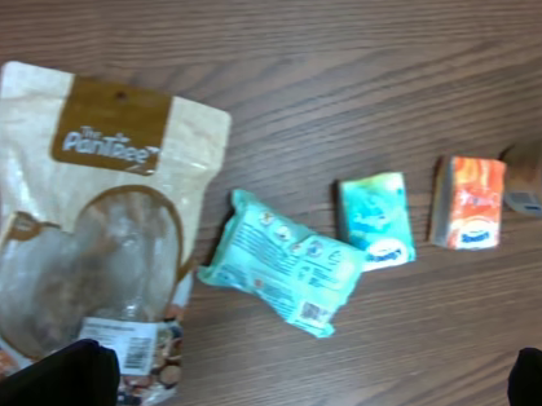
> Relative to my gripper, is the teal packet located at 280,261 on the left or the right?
Left.
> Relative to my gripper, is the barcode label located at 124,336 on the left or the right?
Left.
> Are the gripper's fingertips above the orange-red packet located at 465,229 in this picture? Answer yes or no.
No.
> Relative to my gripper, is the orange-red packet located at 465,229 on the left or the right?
Right.
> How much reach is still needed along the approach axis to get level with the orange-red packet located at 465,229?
~23.1 centimetres.
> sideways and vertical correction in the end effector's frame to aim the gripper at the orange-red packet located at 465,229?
12.7 centimetres to the right, then 8.7 centimetres down.
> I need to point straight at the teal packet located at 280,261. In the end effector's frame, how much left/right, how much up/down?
2.2 centimetres to the left, then 9.9 centimetres down.
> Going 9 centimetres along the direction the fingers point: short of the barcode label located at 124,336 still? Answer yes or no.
Yes.
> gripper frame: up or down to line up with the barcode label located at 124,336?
Down.
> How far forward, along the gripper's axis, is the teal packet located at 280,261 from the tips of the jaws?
~20.1 centimetres.
